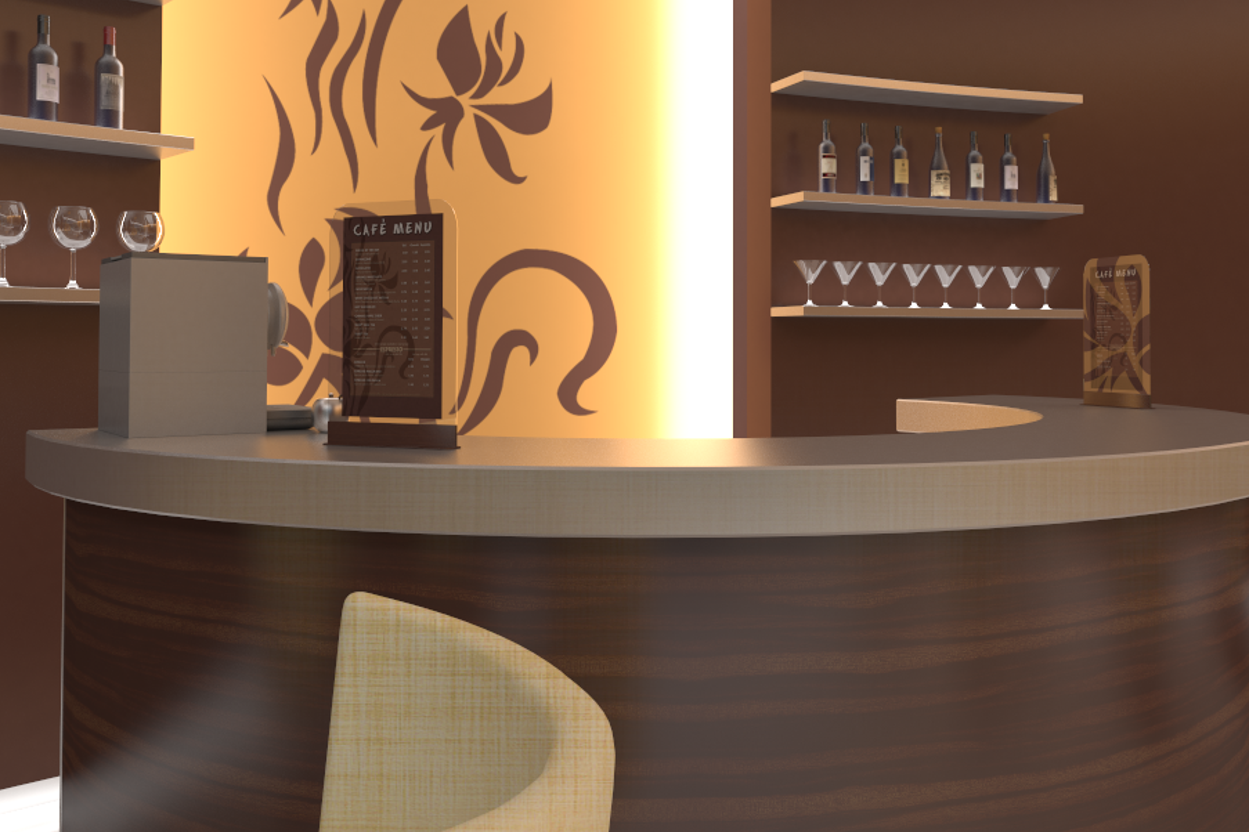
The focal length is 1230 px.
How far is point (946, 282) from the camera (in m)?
4.821
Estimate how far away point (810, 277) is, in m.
4.587
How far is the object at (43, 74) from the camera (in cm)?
319.9
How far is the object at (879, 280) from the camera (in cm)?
478.0
